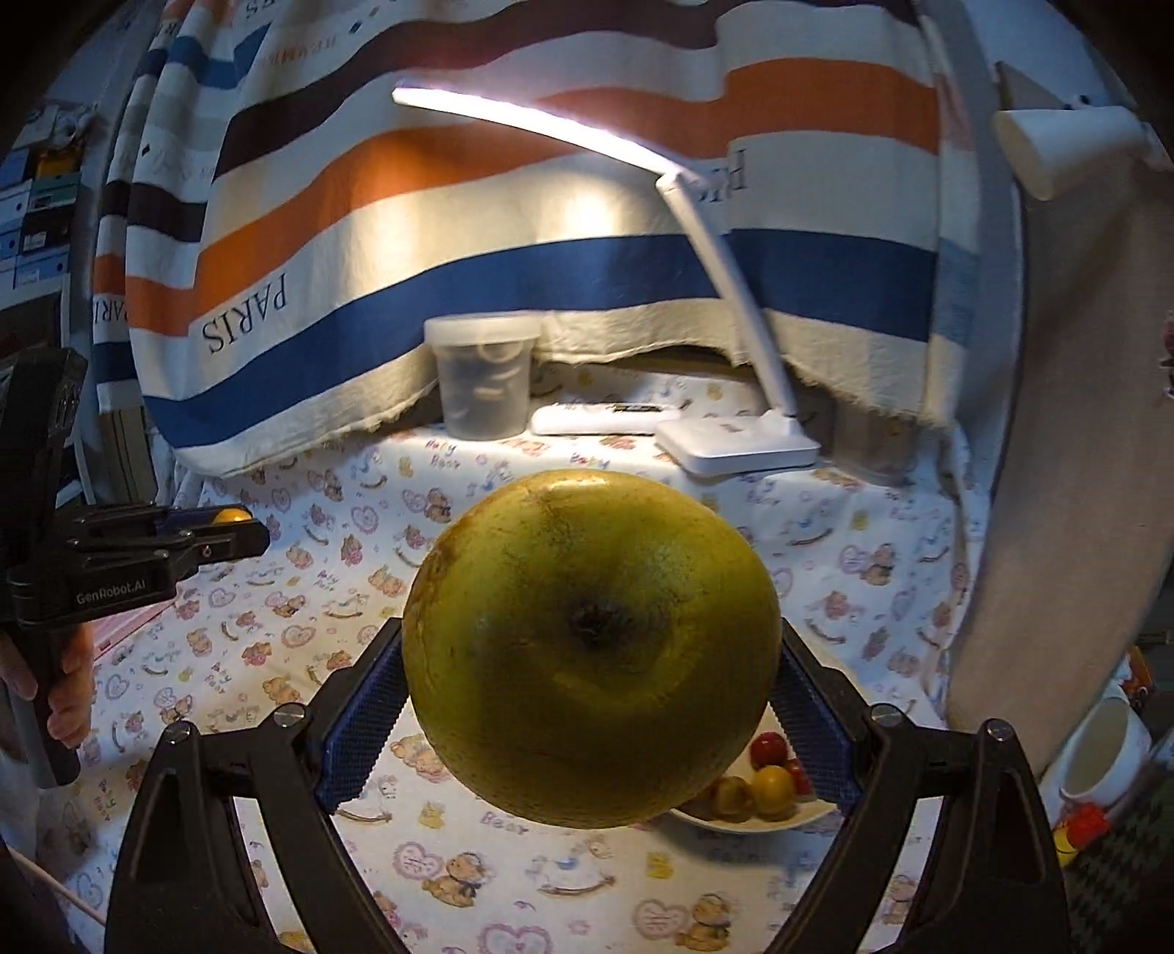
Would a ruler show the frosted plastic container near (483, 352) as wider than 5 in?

no

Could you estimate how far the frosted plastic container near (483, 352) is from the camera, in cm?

34.8 cm

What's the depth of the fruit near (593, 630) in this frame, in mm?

78 mm

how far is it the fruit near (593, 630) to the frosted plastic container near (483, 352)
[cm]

31.6 cm

